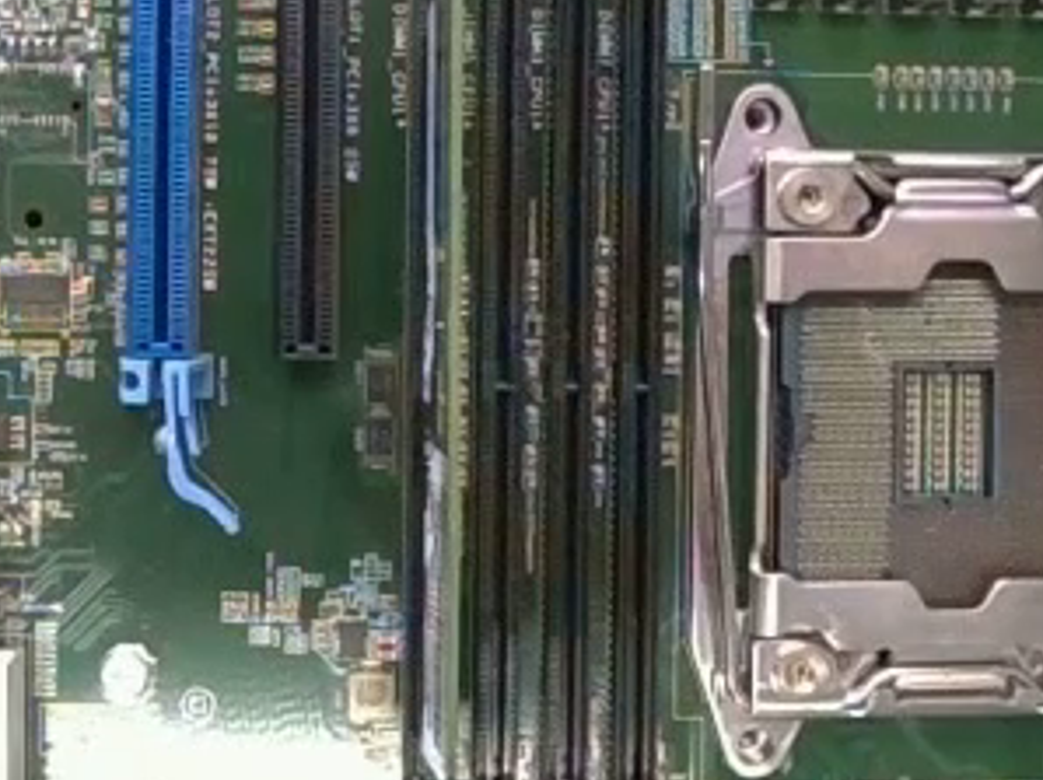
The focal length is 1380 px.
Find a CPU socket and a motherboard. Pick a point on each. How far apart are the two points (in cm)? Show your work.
CPU socket: at (946, 410), depth ≈ 20.6 cm
Motherboard: at (215, 620), depth ≈ 20.2 cm
Difference in the image plane ≈ 11.3 cm
Depth difference = 20.6 - 20.2 = 0.4 cm
Distance = √(difference in the image plane² + depth difference²) = √(11.3² + 0.4²) = 11.3 cm
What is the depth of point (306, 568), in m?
0.203
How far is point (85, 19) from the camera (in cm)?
20.1
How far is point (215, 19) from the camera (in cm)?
20.2
